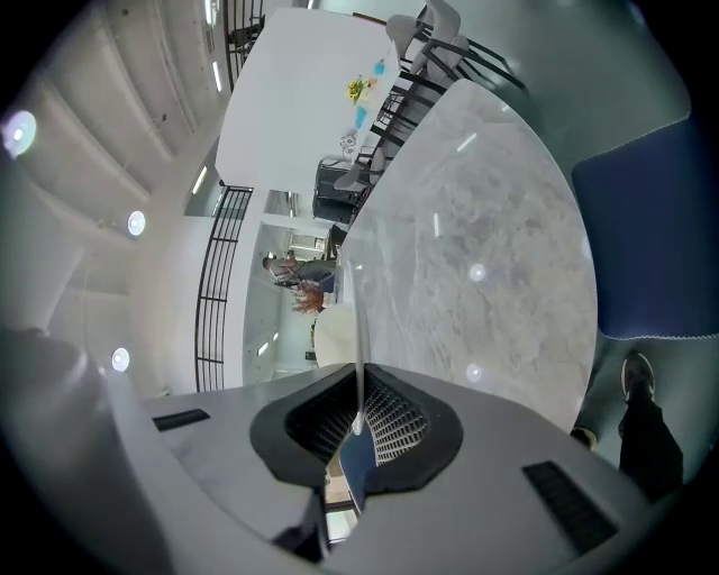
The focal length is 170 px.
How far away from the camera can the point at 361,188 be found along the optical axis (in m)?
1.61

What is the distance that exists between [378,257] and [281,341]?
585.8cm

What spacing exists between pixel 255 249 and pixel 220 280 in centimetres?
112.5

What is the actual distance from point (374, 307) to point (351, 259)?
15.08 inches

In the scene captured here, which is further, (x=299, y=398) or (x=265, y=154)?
(x=265, y=154)

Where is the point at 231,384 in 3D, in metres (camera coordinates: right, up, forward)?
(-2.989, -2.373, 3.026)

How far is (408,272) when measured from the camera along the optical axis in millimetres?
314

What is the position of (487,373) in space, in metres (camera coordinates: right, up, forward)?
(0.131, -0.095, 0.141)

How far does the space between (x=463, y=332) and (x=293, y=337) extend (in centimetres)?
591.4

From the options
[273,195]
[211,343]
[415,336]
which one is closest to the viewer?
[415,336]

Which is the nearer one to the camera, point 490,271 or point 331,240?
point 490,271

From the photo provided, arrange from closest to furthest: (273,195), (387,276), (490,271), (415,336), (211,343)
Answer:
(490,271), (415,336), (387,276), (211,343), (273,195)

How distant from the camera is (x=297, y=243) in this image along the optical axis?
468.7 centimetres

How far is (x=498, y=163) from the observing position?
0.462 feet

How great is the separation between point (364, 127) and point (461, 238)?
121.9 centimetres

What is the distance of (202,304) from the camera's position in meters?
3.16

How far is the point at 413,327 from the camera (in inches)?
10.99

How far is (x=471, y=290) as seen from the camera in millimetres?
179

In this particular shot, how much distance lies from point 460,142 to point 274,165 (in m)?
4.19

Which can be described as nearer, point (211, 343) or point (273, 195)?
point (211, 343)

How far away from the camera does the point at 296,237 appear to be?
15.413 ft

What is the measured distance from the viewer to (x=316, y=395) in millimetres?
66

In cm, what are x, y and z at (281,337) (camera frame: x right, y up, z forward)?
(-267.2, -185.1, 525.0)
